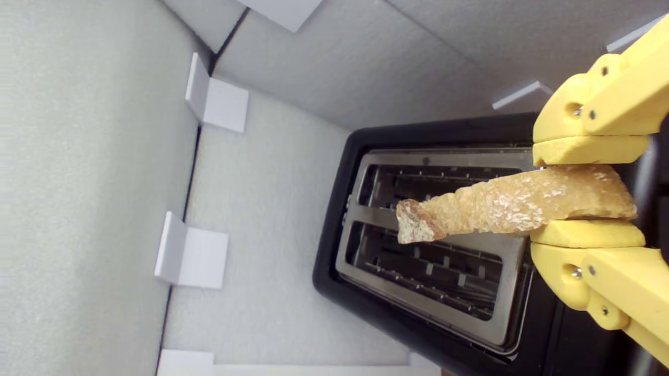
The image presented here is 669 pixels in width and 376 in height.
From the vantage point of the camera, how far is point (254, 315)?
19.64 inches

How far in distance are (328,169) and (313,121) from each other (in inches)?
3.25

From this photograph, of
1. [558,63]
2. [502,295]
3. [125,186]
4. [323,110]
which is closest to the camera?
[502,295]

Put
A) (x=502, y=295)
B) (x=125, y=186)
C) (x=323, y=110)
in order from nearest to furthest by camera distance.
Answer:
(x=502, y=295) → (x=125, y=186) → (x=323, y=110)

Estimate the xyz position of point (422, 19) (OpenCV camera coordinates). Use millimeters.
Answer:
(111, -198, 445)

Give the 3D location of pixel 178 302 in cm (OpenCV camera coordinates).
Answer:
(-16.5, 12.2, 45.0)

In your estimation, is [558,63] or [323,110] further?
[323,110]

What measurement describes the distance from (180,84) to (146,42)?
6.6 centimetres

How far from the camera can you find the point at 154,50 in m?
0.44

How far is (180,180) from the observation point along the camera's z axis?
0.47 meters

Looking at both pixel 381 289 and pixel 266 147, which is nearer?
pixel 381 289

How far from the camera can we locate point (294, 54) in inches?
20.24

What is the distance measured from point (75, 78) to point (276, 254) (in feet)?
1.01

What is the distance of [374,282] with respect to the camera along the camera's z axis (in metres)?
0.42

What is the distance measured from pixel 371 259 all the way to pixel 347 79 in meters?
0.26

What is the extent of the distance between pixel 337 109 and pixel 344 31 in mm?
161

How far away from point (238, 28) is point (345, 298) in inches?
13.79

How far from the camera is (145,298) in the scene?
0.40 metres

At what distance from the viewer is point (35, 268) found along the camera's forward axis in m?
0.29

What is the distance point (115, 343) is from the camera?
1.169 ft

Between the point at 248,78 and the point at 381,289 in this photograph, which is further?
the point at 248,78

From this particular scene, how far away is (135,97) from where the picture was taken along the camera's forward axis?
1.325ft

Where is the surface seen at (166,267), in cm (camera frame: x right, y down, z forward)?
(-17.1, 7.8, 43.1)
